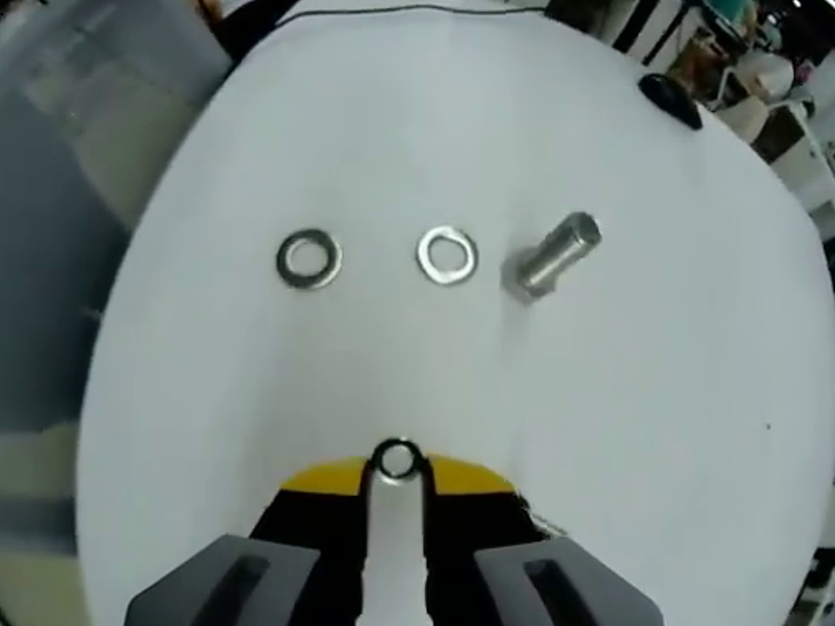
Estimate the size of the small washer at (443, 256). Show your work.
Physical span: about 3.4 cm
Opposite edges: (417, 256), (477, 256)
Apparent span = 477 - 417 = 60 px
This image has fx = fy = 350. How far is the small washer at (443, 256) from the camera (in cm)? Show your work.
Distance from the camera = focal length * physical span / apparent span = 350 * 3.4 / 60 = 19.8 cm
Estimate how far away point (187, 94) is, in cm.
22.1
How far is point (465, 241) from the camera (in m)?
0.196
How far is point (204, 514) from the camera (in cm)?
14.5
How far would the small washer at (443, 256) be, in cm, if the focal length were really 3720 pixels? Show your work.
Distance from the camera = focal length * physical span / apparent span = 3720 * 3.4 / 60 = 210.8 cm
